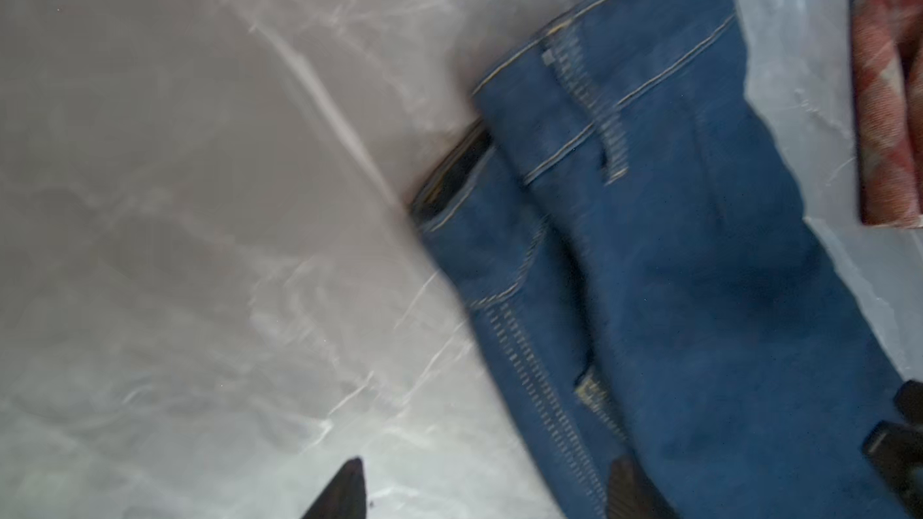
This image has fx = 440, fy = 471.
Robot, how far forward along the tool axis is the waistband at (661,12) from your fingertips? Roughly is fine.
Still 5 in.
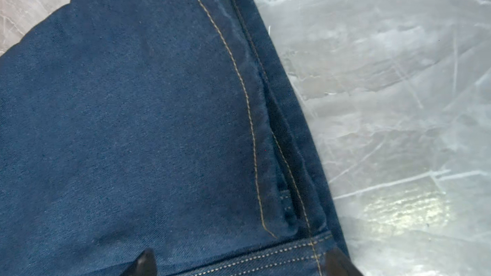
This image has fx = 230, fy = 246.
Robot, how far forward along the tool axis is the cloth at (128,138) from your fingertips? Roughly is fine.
Still 4 in.
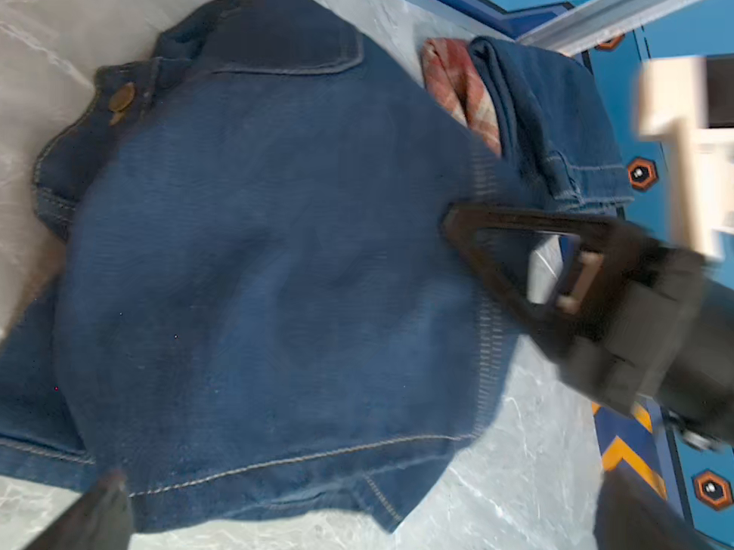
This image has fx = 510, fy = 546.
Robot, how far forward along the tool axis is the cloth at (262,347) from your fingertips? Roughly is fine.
Still 4 in.
